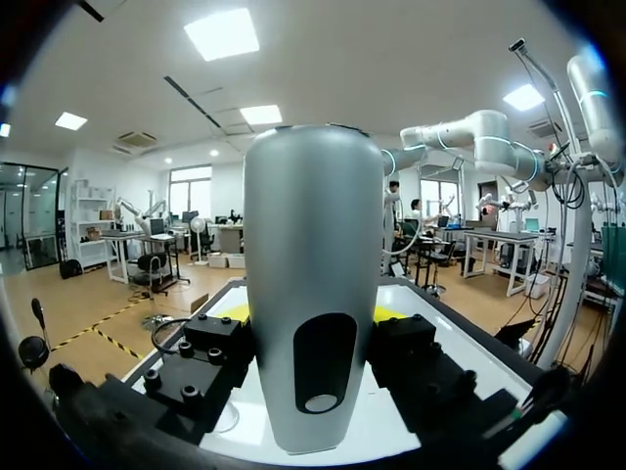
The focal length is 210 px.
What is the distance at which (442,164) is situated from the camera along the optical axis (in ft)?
15.660

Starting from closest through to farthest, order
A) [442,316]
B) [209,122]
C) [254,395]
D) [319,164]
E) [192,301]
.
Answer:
[319,164]
[254,395]
[442,316]
[192,301]
[209,122]

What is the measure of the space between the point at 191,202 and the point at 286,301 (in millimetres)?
6315

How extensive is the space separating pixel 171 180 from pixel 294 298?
6774mm

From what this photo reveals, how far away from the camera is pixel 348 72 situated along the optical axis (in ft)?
6.172

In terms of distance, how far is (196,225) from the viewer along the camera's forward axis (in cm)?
383.8

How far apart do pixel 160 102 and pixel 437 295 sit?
4.541m

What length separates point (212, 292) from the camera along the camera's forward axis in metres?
2.428

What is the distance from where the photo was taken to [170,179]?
16.736ft

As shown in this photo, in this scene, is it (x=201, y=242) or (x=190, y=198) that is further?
(x=190, y=198)

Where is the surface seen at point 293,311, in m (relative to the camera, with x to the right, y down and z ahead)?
(-0.007, 0.030, 0.070)

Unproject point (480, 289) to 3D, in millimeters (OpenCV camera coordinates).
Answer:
(2337, 843, 2080)

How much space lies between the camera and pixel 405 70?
1660 millimetres

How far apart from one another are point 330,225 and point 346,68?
252.1 centimetres

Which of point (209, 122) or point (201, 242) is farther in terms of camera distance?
point (201, 242)

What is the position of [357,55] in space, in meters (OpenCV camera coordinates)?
(0.461, -1.787, 1.537)

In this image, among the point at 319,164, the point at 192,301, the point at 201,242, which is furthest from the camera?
the point at 201,242

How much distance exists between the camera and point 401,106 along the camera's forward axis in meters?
2.538

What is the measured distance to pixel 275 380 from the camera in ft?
0.249

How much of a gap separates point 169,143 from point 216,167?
6.133 feet

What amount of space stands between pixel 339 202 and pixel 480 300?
9.182 ft

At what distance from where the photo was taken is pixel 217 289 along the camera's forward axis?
2.557m

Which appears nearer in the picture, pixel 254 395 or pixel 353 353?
pixel 353 353
